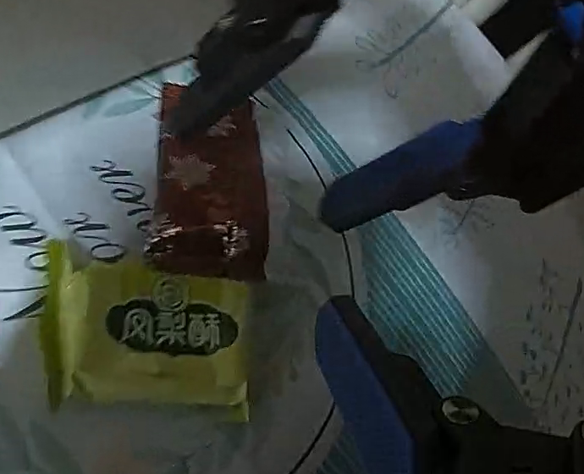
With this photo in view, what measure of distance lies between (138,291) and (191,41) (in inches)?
3.51

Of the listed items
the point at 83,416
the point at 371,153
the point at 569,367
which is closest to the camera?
the point at 83,416

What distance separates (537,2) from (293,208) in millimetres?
268

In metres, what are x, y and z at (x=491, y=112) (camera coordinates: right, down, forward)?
(0.062, -0.035, 0.148)

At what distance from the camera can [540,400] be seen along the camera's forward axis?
23.1 cm

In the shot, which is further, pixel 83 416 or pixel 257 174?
pixel 257 174

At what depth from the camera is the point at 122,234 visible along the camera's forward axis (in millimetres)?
156

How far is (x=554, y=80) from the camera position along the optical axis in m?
0.130

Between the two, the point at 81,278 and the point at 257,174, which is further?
the point at 257,174

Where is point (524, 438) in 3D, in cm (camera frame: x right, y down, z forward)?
(4.3, 3.6, 8.2)

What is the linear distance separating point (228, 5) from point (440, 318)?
0.484ft

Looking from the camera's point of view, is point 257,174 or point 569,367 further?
point 569,367

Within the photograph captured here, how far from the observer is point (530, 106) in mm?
138

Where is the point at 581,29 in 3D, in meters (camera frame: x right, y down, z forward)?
(0.082, -0.050, 0.118)

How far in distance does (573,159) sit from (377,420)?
10.6 cm

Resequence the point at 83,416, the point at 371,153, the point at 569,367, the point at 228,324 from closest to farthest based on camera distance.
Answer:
1. the point at 83,416
2. the point at 228,324
3. the point at 371,153
4. the point at 569,367

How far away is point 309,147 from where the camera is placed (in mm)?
208

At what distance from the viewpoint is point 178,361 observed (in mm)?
144

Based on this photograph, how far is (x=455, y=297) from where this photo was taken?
22.1cm

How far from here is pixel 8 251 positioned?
0.443 ft

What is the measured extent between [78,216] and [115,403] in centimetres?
5.8

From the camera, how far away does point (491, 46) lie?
33.7cm

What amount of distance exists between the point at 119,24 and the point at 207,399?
109 mm
